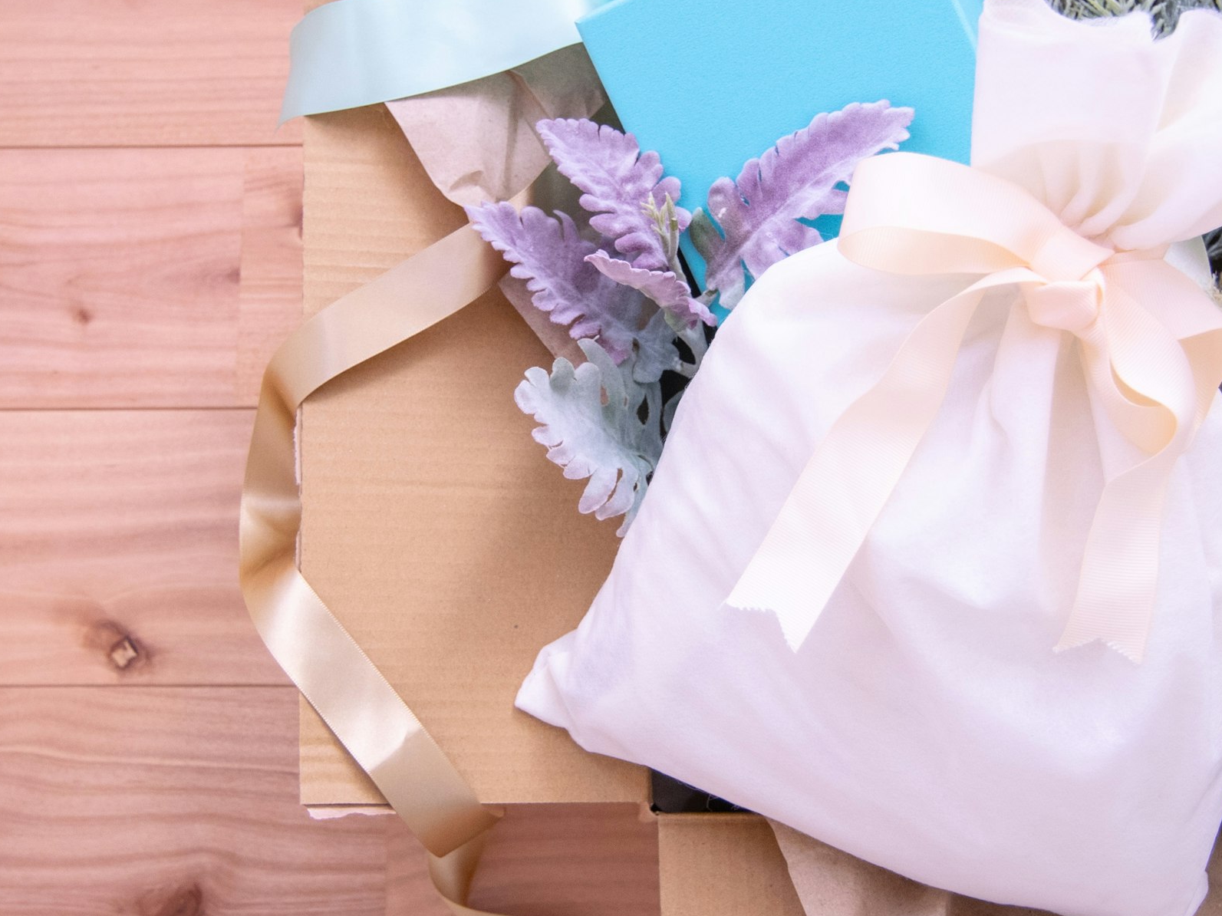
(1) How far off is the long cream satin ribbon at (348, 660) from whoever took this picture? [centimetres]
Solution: 56.4
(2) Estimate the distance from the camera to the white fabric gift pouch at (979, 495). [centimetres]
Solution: 49.3
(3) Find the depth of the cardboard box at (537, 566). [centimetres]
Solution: 58.2
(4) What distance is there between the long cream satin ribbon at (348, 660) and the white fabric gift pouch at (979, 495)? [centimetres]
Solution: 16.9
